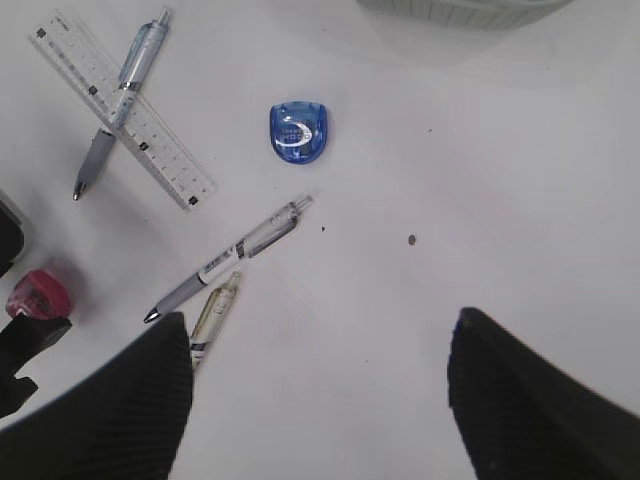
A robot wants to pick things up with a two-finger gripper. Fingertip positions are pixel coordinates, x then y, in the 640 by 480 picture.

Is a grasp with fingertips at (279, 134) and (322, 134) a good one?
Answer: No

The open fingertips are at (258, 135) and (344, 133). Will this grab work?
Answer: Yes

